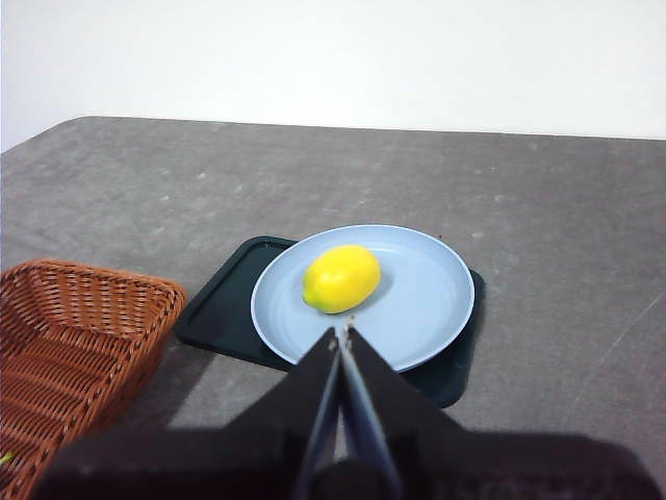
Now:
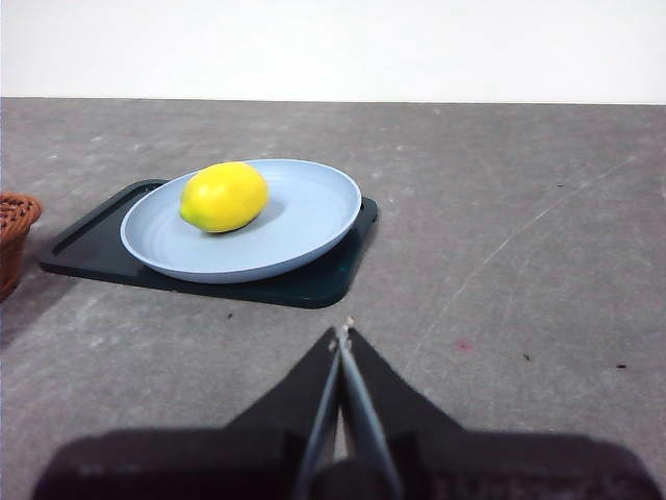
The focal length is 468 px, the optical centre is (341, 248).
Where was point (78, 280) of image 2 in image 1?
[214, 355]
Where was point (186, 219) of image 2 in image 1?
[308, 303]
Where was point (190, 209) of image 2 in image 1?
[314, 297]
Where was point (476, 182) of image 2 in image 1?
[583, 251]
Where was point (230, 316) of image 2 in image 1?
hidden
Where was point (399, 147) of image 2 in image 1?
[497, 197]
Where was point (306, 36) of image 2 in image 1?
[399, 68]
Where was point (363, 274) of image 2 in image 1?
[477, 368]
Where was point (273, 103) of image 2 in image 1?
[361, 131]
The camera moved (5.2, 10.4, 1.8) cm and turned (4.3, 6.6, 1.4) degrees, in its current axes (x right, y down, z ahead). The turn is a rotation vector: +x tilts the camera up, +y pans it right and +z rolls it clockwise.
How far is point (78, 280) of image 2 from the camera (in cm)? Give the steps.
Match in image 1: (214, 355)
Lens distortion: small
Without the rotation = (214, 355) rotated by (-4.3, -6.6, -1.4) degrees = (154, 402)
Parallax in y = 402 - 280 = 122 px
Pixels from centre = 402 - 248 = 154 px
Depth = (focal length * move down - pixels from centre * move ahead) / parallax = (468 * 10.4 - 154 * 1.8) / 122 = (4867.2 - 277.2) / 122 = 4590 / 122 = 37.6 cm
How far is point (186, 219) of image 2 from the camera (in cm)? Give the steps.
Match in image 1: (308, 303)
Lens distortion: small
Without the rotation = (308, 303) rotated by (-4.3, -6.6, -1.4) degrees = (254, 342)
Parallax in y = 342 - 219 = 123 px
Pixels from centre = 342 - 248 = 94 px
Depth = (focal length * move down - pixels from centre * move ahead) / parallax = (468 * 10.4 - 94 * 1.8) / 123 = (4867.2 - 169.2) / 123 = 4698 / 123 = 38.2 cm
